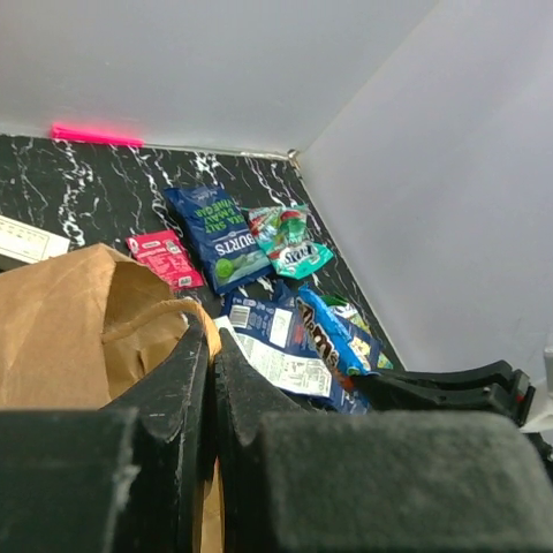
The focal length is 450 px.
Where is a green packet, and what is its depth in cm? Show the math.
Position in the image: (277, 227)
Opposite edges: (273, 208), (308, 273)
Apparent size = √((308 - 273)² + (273 - 208)²) = 74 px
True size ≈ 13.4 cm
Distance = focal length · true size / apparent size = 450 · 13.4 / 74 = 81.5 cm
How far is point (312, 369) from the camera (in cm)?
62.8
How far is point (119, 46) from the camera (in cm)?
63.6
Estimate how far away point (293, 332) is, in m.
0.667
